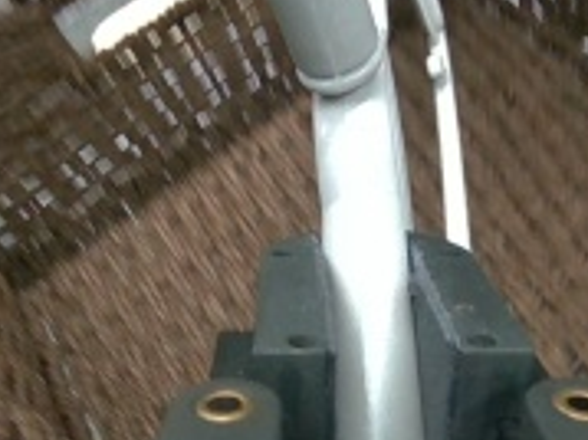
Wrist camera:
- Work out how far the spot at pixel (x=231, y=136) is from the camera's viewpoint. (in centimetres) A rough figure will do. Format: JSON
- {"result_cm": 32}
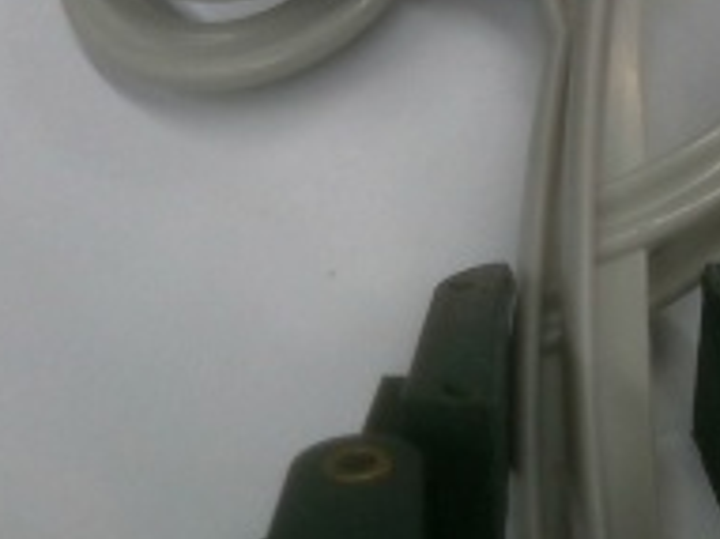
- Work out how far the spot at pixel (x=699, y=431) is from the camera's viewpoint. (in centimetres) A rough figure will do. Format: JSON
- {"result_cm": 9}
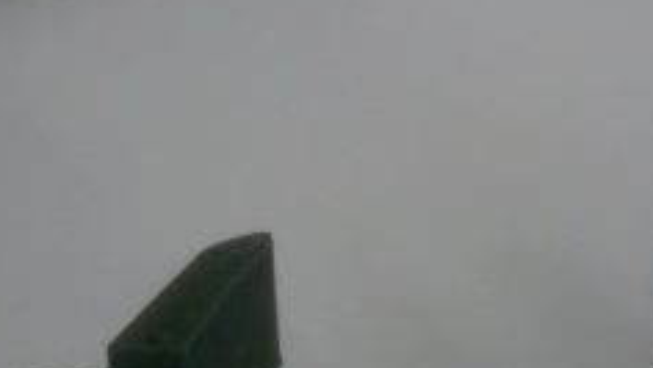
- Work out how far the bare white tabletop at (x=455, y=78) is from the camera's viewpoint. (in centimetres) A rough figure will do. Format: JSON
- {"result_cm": 27}
